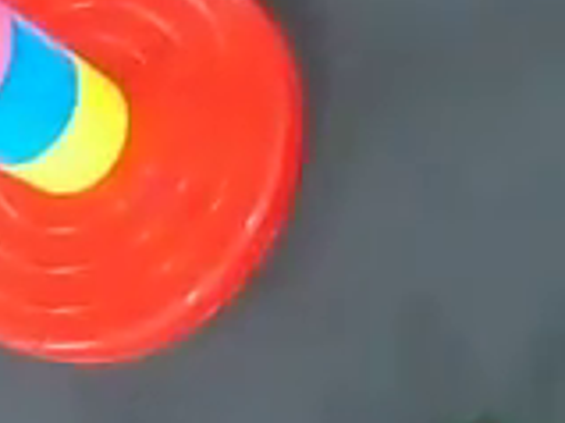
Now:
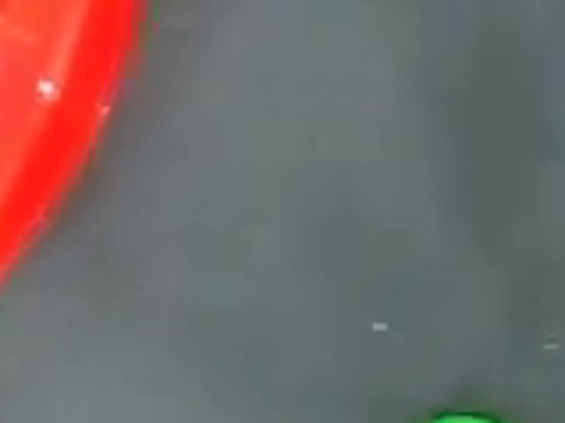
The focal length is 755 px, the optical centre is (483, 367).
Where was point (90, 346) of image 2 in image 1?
[249, 378]
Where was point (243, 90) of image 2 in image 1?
[365, 228]
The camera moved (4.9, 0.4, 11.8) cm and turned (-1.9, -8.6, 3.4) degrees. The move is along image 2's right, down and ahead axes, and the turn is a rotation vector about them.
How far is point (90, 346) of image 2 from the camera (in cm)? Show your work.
In image 1: (249, 378)
Lens distortion: too large to triangulate
Depth: about 16.5 cm
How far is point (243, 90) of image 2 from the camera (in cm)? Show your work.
In image 1: (365, 228)
Lens distortion: too large to triangulate
Depth: about 15.8 cm
